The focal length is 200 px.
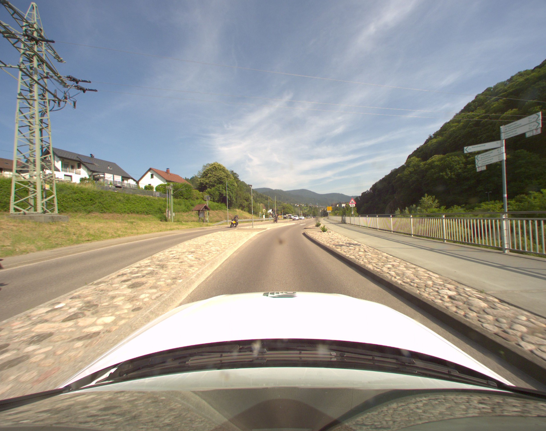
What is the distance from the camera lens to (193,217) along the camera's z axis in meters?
50.0

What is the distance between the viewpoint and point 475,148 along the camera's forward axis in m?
6.59

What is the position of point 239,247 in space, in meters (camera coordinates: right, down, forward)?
(-1.85, 1.62, 10.11)

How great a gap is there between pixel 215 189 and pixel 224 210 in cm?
1033

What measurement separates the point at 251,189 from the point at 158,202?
31.6 m

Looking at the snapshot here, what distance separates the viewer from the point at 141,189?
5971 centimetres

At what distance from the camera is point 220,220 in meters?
57.8

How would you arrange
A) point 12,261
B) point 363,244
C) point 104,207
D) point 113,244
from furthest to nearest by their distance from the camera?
point 104,207
point 113,244
point 363,244
point 12,261

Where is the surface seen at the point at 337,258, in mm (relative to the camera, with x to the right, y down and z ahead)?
(2036, 1477, 6848)

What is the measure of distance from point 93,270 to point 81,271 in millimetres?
331

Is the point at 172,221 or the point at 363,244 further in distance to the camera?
the point at 172,221

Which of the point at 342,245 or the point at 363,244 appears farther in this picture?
the point at 363,244

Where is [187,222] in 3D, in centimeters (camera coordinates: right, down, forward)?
(-1999, 172, 4587)

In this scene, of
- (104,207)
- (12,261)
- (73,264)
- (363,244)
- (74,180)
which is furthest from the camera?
(74,180)

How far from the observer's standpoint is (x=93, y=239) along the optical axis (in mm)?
12567

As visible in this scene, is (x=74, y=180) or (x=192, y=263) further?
(x=74, y=180)

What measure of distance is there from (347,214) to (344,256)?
25.3 m

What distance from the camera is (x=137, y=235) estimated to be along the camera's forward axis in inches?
657

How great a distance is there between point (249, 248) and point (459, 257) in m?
7.49

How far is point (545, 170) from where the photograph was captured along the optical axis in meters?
75.1

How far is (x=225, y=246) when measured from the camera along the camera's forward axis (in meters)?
9.30

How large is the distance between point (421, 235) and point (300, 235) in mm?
8742

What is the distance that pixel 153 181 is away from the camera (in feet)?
192
